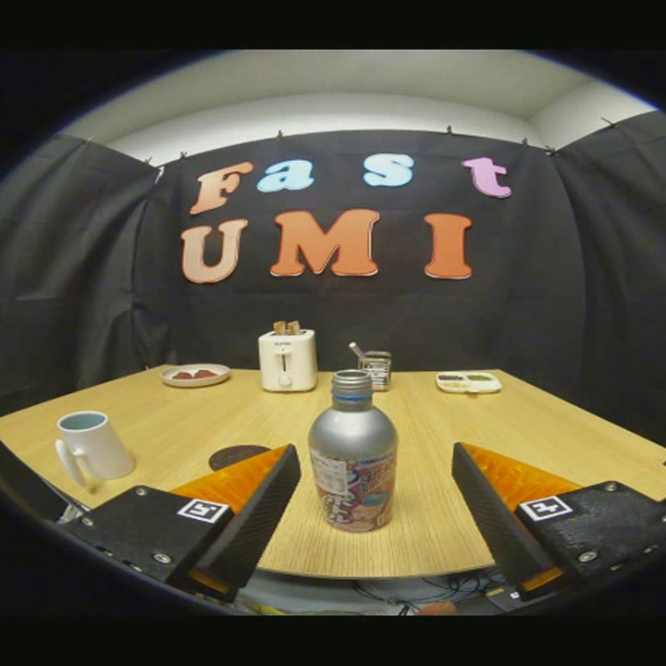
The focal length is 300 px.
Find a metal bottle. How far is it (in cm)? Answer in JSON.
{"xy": [353, 433], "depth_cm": 20.2}
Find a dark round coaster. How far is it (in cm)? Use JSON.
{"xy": [234, 454], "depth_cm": 36.9}
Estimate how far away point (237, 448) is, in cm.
39.0
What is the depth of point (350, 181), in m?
0.945
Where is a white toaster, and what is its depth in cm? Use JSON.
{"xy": [283, 350], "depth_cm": 69.0}
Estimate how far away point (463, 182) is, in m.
0.916
